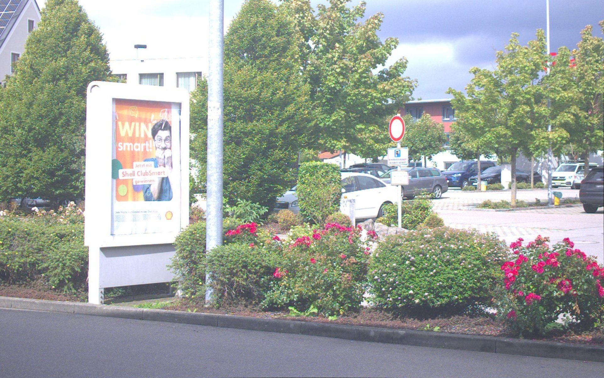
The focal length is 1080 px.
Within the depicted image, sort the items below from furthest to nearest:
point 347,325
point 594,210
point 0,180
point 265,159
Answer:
point 594,210 → point 0,180 → point 265,159 → point 347,325

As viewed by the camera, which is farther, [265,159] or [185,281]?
[265,159]

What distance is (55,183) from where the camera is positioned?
107 feet

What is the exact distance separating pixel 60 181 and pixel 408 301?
925 inches

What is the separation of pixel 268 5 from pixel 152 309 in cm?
1594

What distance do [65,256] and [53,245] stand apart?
44cm

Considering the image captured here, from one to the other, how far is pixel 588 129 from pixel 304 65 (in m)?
16.5

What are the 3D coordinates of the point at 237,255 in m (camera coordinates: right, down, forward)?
(-0.67, 0.75, 11.55)

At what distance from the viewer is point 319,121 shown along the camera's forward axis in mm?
27634

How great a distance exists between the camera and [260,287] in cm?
1167

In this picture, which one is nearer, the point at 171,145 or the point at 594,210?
the point at 171,145

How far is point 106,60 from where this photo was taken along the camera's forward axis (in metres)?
33.6

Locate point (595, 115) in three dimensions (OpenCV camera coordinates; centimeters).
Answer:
(1127, -262, 4101)

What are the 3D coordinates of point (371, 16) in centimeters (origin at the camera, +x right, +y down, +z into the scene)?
(220, -511, 3290)

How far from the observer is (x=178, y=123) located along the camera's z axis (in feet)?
45.4

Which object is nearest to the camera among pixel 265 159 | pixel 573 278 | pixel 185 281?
pixel 573 278

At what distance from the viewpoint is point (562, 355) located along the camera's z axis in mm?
8917

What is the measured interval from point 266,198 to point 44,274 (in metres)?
13.4

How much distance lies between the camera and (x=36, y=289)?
13.7 m

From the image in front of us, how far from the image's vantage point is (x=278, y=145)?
26561 mm

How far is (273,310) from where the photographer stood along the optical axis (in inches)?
464

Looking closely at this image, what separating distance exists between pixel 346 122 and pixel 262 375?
2150cm
